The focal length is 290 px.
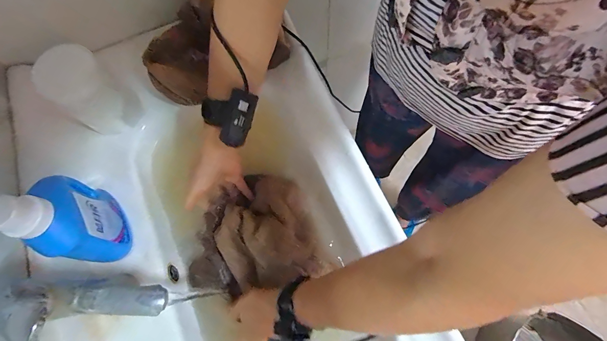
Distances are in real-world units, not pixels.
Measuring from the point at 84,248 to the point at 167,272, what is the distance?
0.12 metres

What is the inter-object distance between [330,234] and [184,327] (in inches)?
10.79

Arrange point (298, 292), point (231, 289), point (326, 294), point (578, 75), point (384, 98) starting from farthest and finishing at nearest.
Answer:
1. point (384, 98)
2. point (231, 289)
3. point (298, 292)
4. point (326, 294)
5. point (578, 75)

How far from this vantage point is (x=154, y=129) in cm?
52.7

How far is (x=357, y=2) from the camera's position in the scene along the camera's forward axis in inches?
25.15

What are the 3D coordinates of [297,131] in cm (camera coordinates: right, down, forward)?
(-1.1, -7.3, 54.2)

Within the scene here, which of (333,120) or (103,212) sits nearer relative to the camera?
(103,212)

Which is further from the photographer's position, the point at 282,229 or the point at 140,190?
the point at 140,190

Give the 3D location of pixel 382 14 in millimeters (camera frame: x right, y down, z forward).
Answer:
(115, -227, 422)

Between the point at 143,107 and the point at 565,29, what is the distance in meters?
0.56

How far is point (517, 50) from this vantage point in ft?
0.57

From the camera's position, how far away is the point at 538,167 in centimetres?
14.9

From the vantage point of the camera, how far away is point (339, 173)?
465 mm

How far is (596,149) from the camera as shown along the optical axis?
123 mm

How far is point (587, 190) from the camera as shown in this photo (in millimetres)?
125

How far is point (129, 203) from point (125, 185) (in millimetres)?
33

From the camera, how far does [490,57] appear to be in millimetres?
215

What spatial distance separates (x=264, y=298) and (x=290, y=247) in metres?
0.08

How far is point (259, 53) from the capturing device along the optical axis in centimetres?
38.5

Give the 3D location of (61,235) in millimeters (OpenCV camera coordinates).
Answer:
(-314, 85, 378)

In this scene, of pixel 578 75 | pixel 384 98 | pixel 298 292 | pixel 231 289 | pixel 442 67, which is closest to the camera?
pixel 578 75

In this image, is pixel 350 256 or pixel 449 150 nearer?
pixel 350 256

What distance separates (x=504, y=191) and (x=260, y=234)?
0.33m
